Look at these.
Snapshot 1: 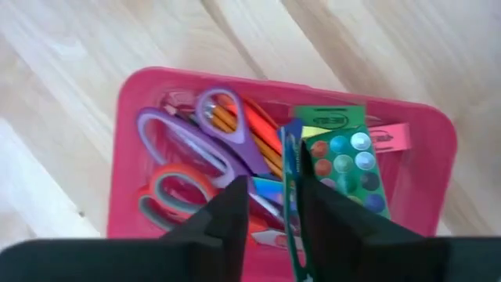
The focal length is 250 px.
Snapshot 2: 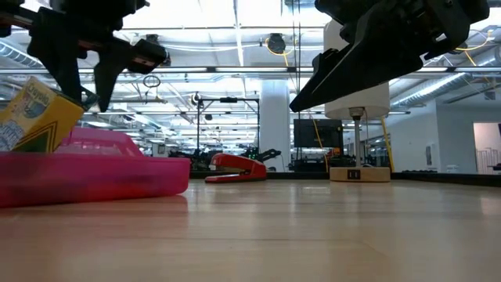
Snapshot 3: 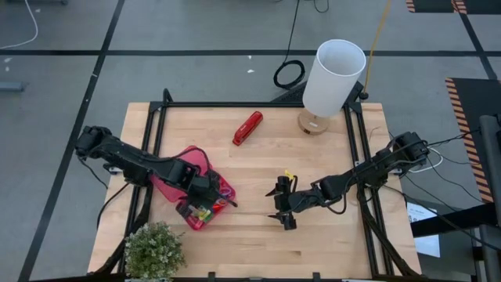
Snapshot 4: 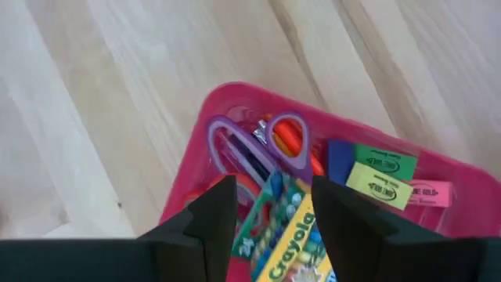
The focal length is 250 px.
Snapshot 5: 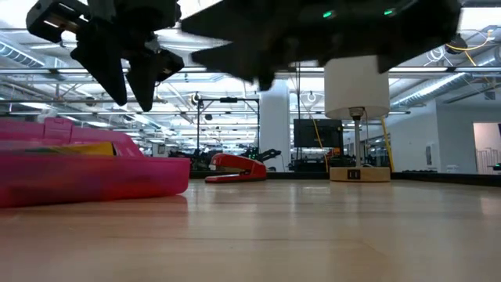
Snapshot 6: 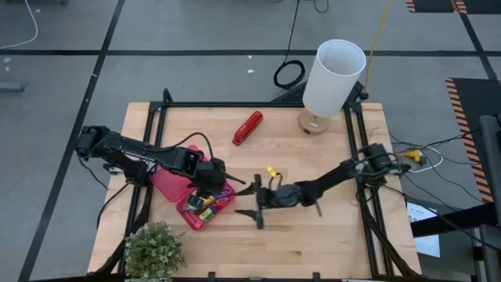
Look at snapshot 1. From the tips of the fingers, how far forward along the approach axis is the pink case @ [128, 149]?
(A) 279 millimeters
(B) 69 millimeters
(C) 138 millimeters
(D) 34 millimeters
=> B
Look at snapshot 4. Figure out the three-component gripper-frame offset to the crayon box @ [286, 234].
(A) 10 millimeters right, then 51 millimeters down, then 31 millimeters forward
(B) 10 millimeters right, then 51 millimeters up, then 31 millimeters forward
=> A
